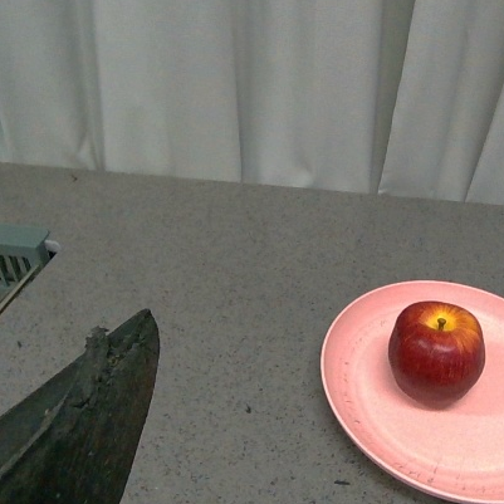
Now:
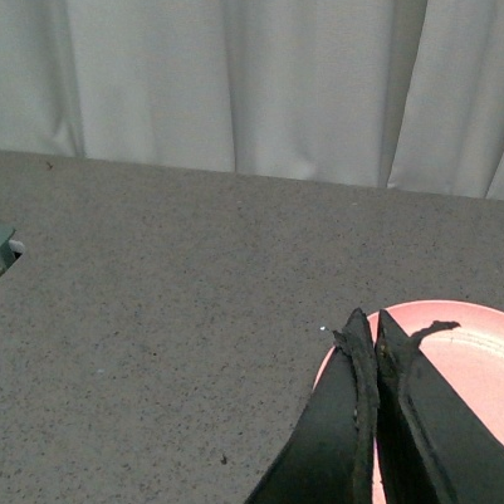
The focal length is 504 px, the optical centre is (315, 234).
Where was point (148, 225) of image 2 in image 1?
[168, 227]
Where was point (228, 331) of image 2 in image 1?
[245, 310]
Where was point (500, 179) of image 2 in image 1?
[477, 183]
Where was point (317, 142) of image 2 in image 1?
[315, 154]
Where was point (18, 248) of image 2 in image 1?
[53, 247]
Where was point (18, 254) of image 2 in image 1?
[52, 253]
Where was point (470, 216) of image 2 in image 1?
[452, 216]
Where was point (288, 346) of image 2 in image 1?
[297, 321]
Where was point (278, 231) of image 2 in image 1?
[283, 230]
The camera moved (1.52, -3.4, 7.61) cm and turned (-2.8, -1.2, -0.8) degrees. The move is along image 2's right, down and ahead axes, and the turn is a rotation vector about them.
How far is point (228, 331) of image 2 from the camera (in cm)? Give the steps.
In image 1: (245, 310)
Lens distortion: small
Without the rotation = (245, 310) rotated by (2.8, 1.2, 0.8) degrees = (255, 284)
Disparity in y = 284 - 331 = -47 px
Pixels from centre = 284 - 234 = 50 px
Depth = (focal length × move down - pixels from centre × move ahead) / disparity = (504 × (-3.4) - 50 × 7.61) / (-47) = (-1713.6 - 380.5) / (-47) = -2094.1 / (-47) = 44.6 cm
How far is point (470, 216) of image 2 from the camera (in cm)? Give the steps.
In image 1: (452, 216)
Lens distortion: small
Without the rotation = (452, 216) rotated by (2.8, 1.2, 0.8) degrees = (464, 193)
Disparity in y = 193 - 216 = -23 px
Pixels from centre = 193 - 234 = -41 px
Depth = (focal length × move down - pixels from centre × move ahead) / disparity = (504 × (-3.4) - (-41) × 7.61) / (-23) = (-1713.6 - (-312.01)) / (-23) = -1401.59 / (-23) = 60.9 cm
